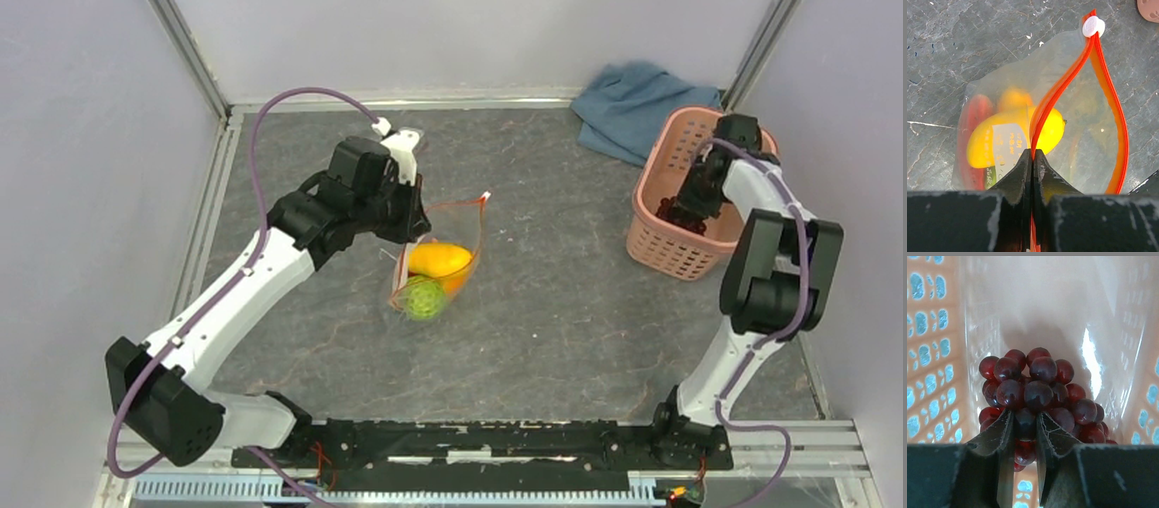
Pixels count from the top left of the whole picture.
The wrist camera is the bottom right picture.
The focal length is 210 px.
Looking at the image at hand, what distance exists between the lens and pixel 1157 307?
144 millimetres

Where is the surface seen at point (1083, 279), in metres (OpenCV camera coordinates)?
(0.036, -0.073, 0.147)

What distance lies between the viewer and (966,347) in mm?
182

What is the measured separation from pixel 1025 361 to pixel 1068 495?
0.12 metres

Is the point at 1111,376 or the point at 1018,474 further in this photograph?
the point at 1018,474

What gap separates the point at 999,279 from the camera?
154mm

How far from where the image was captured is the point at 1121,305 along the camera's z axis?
0.15 m

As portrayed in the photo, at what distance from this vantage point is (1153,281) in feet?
0.46

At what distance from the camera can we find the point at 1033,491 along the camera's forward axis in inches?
8.24

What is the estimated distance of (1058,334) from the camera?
16.5 cm

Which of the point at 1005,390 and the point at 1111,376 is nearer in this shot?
the point at 1005,390

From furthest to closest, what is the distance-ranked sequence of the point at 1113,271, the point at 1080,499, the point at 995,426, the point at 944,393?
the point at 944,393 → the point at 1113,271 → the point at 995,426 → the point at 1080,499

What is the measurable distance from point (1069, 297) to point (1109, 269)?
1.25 inches

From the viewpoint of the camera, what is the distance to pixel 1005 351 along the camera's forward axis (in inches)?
7.04

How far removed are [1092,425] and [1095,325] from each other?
0.08 m

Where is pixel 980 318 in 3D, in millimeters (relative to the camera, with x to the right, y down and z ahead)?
(-44, -53, 169)

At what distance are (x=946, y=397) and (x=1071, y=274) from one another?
0.14 m
